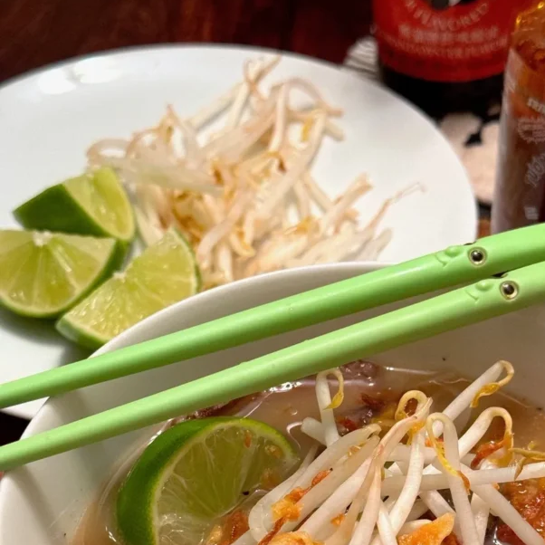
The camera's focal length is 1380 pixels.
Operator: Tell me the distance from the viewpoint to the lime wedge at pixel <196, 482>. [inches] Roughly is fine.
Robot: Estimated at 14 in.
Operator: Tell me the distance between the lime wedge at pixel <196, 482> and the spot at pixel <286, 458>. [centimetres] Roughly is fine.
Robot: The distance is about 3 cm.
